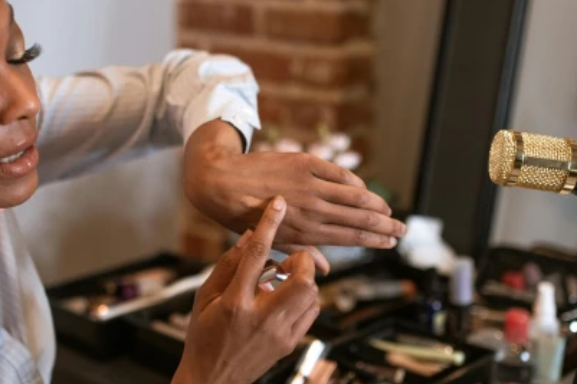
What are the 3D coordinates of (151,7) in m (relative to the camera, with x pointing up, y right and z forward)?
(0.33, -0.24, 1.70)

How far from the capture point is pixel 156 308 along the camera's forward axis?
123 cm

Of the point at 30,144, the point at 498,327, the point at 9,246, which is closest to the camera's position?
the point at 30,144

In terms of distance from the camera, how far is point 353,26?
64.2 inches

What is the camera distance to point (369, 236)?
31.9 inches

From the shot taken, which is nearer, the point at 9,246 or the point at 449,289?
the point at 9,246

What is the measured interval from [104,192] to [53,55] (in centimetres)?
26

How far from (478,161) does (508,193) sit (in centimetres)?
10

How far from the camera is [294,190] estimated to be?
81 cm

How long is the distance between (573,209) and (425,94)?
33 cm

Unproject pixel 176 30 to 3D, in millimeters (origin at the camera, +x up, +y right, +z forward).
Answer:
(299, -209, 1761)

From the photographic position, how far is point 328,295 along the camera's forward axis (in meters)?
1.32

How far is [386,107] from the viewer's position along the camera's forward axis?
5.70 feet

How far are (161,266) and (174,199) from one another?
36 centimetres

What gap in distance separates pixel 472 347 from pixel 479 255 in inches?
15.9

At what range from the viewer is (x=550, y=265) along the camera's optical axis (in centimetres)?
129

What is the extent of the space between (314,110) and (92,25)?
41cm

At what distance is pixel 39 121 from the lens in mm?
1021

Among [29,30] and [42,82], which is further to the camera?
[29,30]

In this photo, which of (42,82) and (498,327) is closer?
(42,82)

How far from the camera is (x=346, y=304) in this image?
129 cm

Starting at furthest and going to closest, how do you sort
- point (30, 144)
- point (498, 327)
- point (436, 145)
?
point (436, 145), point (498, 327), point (30, 144)

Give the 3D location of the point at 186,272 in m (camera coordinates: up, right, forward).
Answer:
(-0.12, -0.15, 1.42)
